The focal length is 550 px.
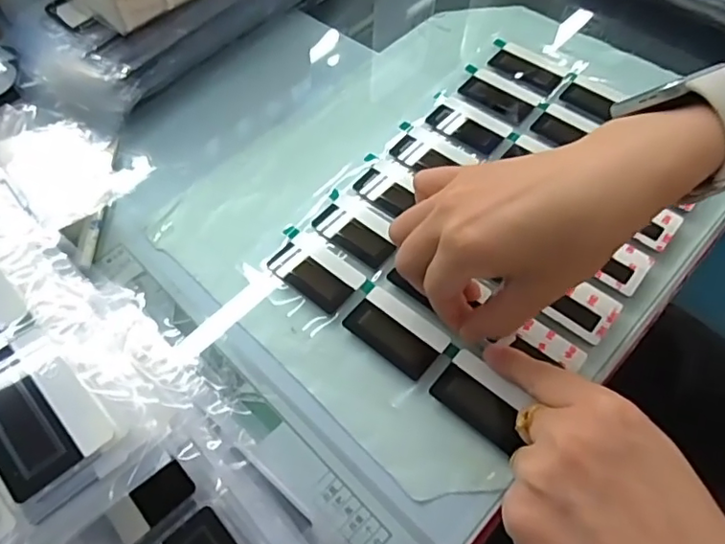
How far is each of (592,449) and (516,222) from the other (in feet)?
0.319

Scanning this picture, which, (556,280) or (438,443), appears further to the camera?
(438,443)

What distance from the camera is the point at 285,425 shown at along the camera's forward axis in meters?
0.292

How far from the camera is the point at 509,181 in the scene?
26.4cm

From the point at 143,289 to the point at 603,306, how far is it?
27.4 centimetres

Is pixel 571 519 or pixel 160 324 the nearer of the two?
pixel 571 519

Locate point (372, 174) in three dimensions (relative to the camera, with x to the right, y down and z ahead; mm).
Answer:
(6, -66, 377)

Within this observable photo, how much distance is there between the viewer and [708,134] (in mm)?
246

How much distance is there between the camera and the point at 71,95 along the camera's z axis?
1.230ft

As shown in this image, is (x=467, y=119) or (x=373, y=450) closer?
(x=373, y=450)

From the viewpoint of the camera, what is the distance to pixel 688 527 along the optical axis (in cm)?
21.2

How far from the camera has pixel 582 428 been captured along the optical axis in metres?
0.230

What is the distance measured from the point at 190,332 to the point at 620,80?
0.364m

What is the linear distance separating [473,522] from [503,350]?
3.48 inches

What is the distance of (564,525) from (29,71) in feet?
1.429

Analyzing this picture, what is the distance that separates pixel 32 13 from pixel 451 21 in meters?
0.332

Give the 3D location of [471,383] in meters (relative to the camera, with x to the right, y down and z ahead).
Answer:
(0.058, 0.060, 0.303)

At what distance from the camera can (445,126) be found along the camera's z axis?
1.316 ft

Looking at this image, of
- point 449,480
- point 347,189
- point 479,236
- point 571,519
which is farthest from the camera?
point 347,189

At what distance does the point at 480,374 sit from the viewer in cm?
30.6

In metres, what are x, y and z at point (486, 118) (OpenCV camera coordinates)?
(0.088, -0.111, 0.406)

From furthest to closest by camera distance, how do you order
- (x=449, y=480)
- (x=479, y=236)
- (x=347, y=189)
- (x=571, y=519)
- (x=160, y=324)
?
(x=347, y=189) → (x=160, y=324) → (x=449, y=480) → (x=479, y=236) → (x=571, y=519)

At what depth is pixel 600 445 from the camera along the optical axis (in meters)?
0.225
